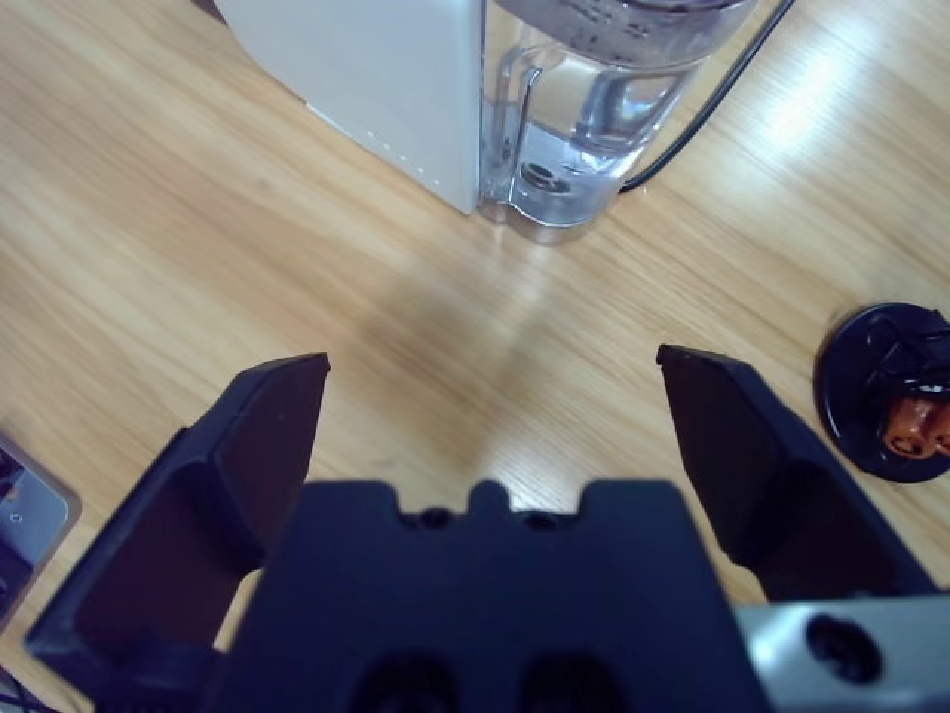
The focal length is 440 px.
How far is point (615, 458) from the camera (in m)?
0.264
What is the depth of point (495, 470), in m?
0.261
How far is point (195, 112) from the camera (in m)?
0.272
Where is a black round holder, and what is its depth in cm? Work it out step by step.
Position in the image: (885, 355)
Endpoints: (881, 305), (881, 477)
Size in pixels = 477 - 305 = 172 px
Actual size: about 10.5 cm
Distance from the camera = focal length * actual size / size in pixels = 440 * 10.5 / 172 = 26.9 cm
